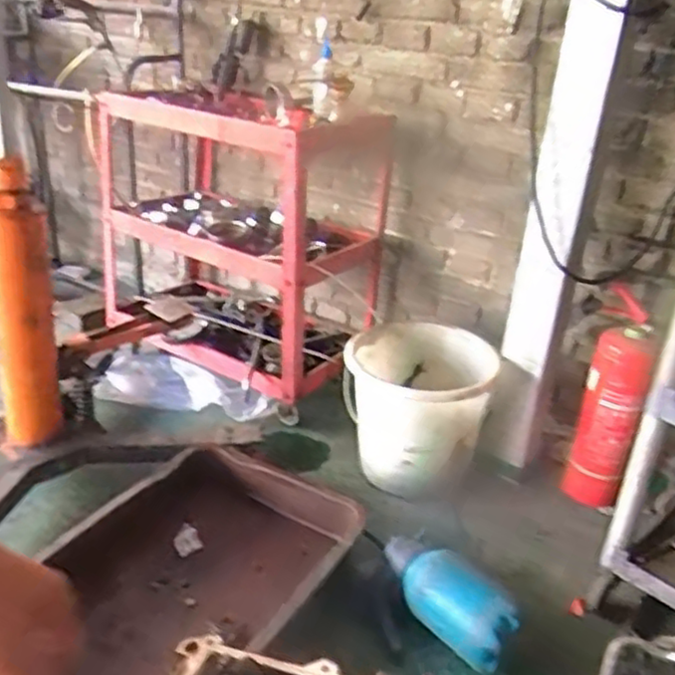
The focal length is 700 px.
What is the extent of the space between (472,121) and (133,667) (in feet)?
4.14

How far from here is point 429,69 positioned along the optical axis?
1.56 metres

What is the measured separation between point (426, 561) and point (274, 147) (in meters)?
0.86

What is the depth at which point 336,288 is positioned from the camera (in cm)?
192.6

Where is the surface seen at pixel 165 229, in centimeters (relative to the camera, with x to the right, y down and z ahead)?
(-42.8, -26.9, 173.3)

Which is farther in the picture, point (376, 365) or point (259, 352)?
point (259, 352)

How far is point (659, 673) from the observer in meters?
1.14

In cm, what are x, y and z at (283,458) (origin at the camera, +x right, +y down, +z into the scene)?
(-12.7, 28.4, 163.0)

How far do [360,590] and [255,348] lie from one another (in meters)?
0.71

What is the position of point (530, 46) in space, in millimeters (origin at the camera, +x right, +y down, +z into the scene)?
(367, -555, 1325)

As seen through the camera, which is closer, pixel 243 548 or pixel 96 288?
pixel 243 548

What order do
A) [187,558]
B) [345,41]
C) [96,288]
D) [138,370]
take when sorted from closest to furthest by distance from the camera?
1. [187,558]
2. [345,41]
3. [138,370]
4. [96,288]

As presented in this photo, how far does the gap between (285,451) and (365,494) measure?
8.91 inches

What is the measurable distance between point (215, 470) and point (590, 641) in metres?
0.79

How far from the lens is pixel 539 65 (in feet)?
4.29

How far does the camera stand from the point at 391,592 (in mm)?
1269

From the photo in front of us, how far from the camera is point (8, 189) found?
1.26 metres

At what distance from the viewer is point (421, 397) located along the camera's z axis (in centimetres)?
137.3

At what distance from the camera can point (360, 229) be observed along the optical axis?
1823 millimetres

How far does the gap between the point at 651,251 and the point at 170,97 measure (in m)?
1.30

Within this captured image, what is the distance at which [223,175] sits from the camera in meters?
2.02

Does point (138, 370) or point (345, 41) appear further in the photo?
point (138, 370)

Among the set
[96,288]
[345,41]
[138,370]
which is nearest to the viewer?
[345,41]
